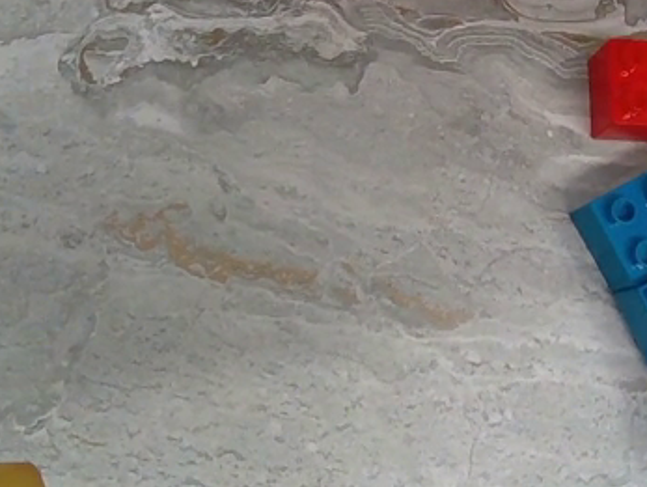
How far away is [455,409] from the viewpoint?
244 millimetres

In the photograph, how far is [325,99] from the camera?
0.849 feet

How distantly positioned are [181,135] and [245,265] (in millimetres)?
50

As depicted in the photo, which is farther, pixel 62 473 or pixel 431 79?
pixel 431 79

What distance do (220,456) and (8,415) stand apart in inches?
2.64

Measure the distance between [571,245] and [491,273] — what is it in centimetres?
3.1

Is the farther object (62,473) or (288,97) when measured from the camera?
(288,97)

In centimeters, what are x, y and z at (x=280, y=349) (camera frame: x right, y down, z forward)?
(-1.4, 3.5, 24.5)

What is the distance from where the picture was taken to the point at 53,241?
0.815 ft

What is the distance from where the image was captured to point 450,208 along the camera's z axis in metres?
0.25

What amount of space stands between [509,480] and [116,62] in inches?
7.68

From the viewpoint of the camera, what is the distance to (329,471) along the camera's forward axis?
240mm

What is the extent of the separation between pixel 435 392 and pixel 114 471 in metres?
0.10

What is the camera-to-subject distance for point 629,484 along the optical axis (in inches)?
9.50

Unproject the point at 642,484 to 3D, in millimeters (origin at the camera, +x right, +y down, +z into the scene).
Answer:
(109, 83, 241)

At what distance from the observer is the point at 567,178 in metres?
0.26

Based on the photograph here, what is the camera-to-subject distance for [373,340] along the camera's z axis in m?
0.25

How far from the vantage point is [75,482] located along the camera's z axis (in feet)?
0.78

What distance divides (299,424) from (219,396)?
0.03 m

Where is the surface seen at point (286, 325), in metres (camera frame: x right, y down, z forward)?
(-0.012, 0.027, 0.246)
